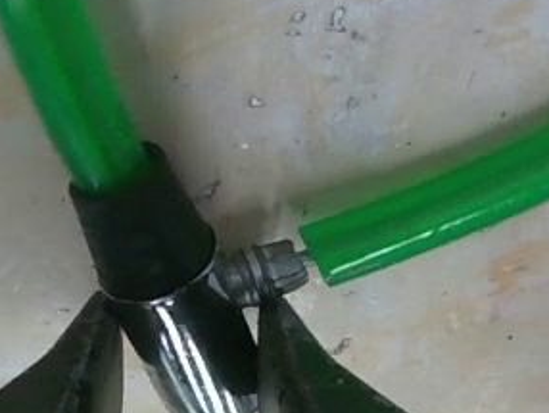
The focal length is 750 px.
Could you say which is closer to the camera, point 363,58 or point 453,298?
point 363,58

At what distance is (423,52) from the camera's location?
13.1 centimetres

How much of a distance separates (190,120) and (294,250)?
1.24 inches

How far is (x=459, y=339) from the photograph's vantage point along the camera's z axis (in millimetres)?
176

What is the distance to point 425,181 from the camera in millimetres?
147

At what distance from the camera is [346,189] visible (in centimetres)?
14.4

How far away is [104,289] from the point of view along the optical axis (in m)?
0.126

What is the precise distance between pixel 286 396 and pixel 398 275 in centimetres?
6.8

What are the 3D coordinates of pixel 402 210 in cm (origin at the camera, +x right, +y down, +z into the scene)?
(2.4, 0.1, 14.4)

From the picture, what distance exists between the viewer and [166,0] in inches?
4.55

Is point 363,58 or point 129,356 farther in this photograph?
point 129,356

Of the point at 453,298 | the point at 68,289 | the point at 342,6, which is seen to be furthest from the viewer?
the point at 453,298

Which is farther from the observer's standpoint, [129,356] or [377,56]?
[129,356]

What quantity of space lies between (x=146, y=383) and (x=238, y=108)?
0.069 metres

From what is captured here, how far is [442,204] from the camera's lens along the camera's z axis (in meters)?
0.144

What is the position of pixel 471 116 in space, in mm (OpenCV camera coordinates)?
(35, -16, 141)

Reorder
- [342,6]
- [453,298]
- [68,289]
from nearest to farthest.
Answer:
1. [342,6]
2. [68,289]
3. [453,298]

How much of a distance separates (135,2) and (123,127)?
0.76 inches

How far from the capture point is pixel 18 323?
14.6 centimetres

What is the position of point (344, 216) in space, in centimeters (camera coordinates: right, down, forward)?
(1.3, 0.2, 14.4)

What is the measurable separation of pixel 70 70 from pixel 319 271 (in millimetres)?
62

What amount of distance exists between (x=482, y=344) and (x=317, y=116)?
3.05 inches

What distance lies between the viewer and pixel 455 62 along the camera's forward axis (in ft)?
0.438
